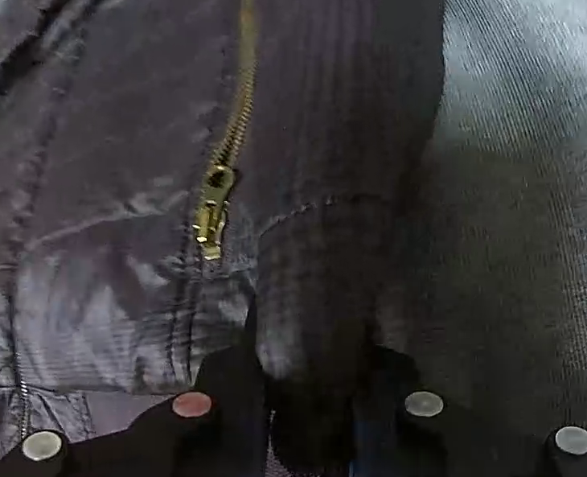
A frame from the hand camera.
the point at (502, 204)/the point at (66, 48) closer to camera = The point at (502, 204).
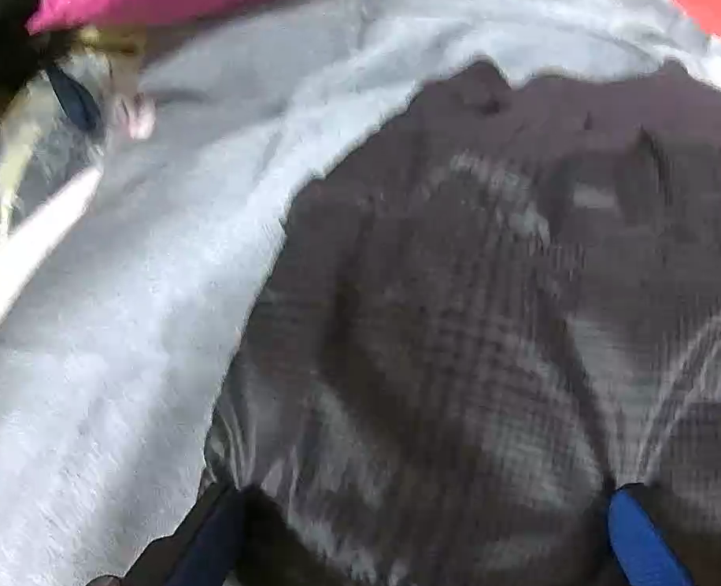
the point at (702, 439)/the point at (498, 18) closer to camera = The point at (702, 439).
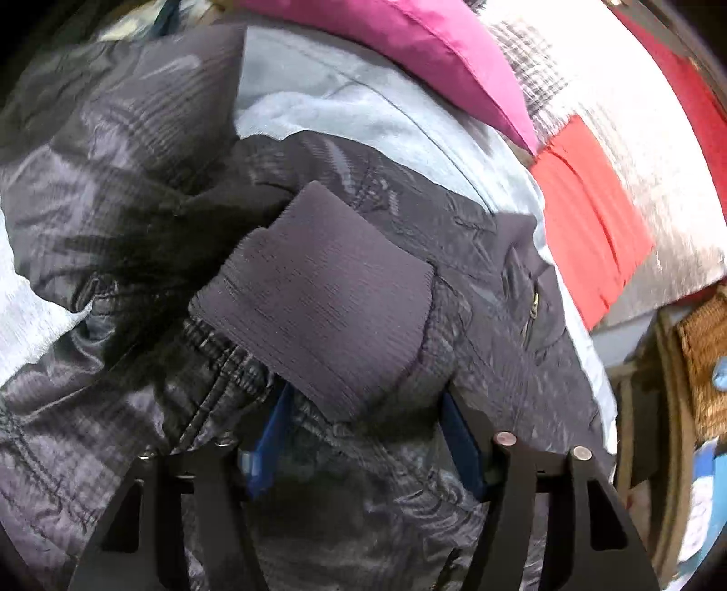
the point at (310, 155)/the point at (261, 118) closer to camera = The point at (310, 155).
